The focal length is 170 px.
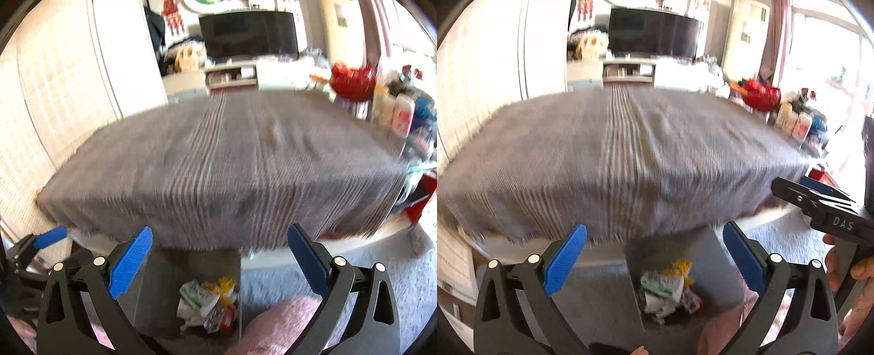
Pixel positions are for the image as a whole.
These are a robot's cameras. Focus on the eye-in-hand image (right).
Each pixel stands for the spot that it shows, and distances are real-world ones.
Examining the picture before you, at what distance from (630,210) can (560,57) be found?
1126 mm

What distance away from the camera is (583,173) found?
200 millimetres

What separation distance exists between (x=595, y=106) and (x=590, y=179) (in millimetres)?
279

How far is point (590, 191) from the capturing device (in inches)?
7.76

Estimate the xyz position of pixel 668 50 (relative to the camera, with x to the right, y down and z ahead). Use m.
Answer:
(0.151, -1.485, 1.569)

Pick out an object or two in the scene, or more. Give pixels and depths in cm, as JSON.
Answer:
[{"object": "red bowl", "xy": [762, 95], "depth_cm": 54.8}, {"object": "grey plaid cloth", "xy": [628, 153], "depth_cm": 24.1}, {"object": "grey trash bin", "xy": [710, 245], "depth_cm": 32.2}]

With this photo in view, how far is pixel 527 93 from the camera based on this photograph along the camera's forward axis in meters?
0.558

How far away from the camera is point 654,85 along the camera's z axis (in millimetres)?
1498

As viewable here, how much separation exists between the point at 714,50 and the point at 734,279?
2465mm

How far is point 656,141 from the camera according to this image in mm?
275

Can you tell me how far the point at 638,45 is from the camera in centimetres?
146.7

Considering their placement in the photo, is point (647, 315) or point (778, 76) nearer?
point (647, 315)

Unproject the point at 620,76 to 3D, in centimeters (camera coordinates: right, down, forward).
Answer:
(-35.8, -99.9, 144.6)

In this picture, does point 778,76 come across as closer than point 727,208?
No

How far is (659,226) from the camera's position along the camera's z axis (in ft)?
0.954

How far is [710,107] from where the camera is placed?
19.05 inches

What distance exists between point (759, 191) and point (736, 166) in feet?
0.405

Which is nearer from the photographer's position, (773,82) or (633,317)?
(633,317)
